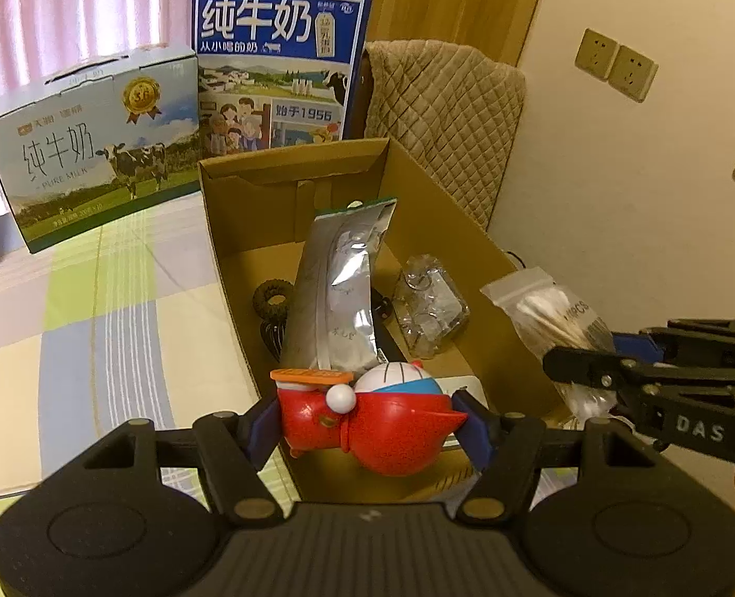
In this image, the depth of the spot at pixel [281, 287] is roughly forty centimetres.
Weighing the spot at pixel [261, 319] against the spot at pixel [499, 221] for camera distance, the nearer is the spot at pixel [261, 319].
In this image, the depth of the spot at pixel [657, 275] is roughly sixty centimetres.
